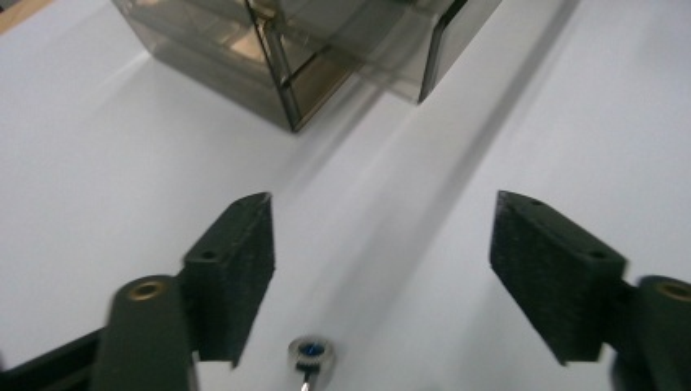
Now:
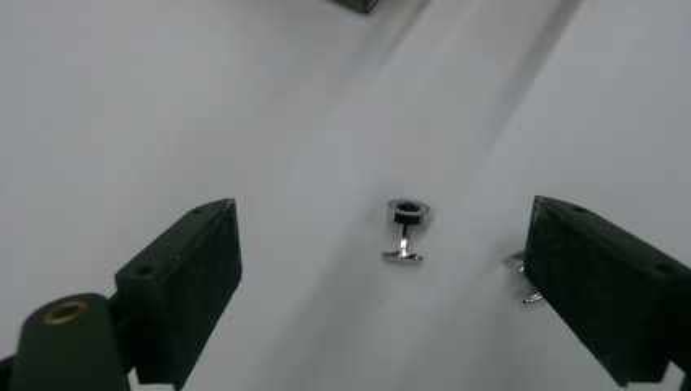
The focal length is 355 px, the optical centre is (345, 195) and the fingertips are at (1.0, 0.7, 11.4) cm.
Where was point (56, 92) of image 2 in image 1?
out of view
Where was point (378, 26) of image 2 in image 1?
[306, 146]
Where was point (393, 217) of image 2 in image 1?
[292, 363]
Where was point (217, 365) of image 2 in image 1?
out of view
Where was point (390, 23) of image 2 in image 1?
[317, 143]
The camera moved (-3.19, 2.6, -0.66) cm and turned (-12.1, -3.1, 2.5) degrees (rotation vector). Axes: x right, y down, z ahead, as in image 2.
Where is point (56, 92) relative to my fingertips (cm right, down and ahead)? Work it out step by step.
Match in image 1: out of view, so can't triangulate
Estimated depth ≈ 21.7 cm
Right of the camera ≈ -17.9 cm
Down from the camera ≈ -6.4 cm
Offset = (right, down, depth) - fingertips = (-17.9, -6.4, 21.7) - (1.0, 0.7, 11.4) = (-18.9, -7.1, 10.3) cm
Between the fingers? no
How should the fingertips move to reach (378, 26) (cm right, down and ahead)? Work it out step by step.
Match in image 1: (306, 146)
Lens distortion: small
Corrected for the turn = (306, 146) rotated by (12.1, 3.1, -2.5) degrees = (320, 68)
Disparity in x = 320 - 378 = -58 px
Pixels from centre = 320 - 345 = -25 px
Depth = (focal length * move right - pixels from centre * move ahead) / disparity = (355 * (-3.19) - (-25) * (-0.66)) / (-58) = (-1132.45 - 16.5) / (-58) = -1148.95 / (-58) = 19.8 cm
Right of the camera = (x - centre x) * depth / focal length = (378 - 345) * 19.8 / 355 = 1.8 cm
Down from the camera = (y - centre y) * depth / focal length = (26 - 195) * 19.8 / 355 = -9.4 cm
Offset = (right, down, depth) - fingertips = (1.8, -9.4, 19.8) - (1.0, 0.7, 11.4) = (0.8, -10.1, 8.4) cm
Between the fingers? no
